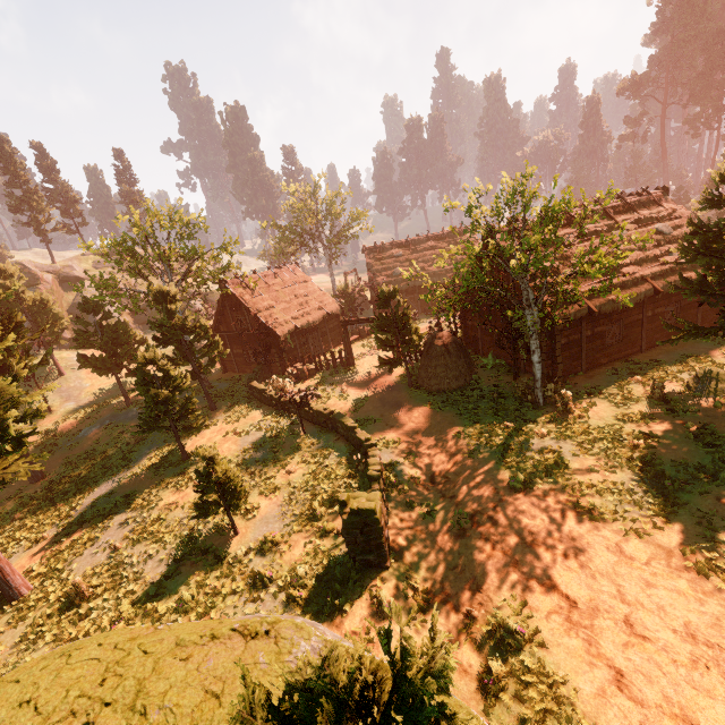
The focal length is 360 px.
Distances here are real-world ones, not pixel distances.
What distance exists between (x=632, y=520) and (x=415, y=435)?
888cm

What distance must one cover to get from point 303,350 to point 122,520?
689 inches

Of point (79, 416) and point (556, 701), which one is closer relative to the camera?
point (556, 701)

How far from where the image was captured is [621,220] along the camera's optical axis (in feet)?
67.4

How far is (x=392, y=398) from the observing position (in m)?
21.3

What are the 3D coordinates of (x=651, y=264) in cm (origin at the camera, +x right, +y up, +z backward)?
(1532, 519, -1919)

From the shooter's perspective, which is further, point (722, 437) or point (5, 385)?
point (722, 437)

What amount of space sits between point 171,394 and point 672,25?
84336 millimetres

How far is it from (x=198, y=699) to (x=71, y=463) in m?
25.6

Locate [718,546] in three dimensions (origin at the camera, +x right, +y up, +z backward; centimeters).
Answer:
(873, -451, -888)

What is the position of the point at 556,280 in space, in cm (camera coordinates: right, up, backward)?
(724, 306, -1352)

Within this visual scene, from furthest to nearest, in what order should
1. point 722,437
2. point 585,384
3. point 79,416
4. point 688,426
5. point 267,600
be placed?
point 79,416 → point 585,384 → point 688,426 → point 722,437 → point 267,600

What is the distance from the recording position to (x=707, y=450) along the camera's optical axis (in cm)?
1180

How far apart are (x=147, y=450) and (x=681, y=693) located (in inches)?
934

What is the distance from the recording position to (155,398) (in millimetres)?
16875

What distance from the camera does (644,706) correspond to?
6.54 metres

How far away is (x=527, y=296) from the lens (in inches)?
606

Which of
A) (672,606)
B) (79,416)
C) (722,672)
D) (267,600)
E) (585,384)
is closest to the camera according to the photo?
(722,672)

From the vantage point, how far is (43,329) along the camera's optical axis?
22.1 m

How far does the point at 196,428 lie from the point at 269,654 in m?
15.4

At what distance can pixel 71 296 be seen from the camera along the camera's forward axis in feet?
160

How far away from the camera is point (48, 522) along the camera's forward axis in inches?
683

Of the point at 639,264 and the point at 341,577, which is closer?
the point at 341,577
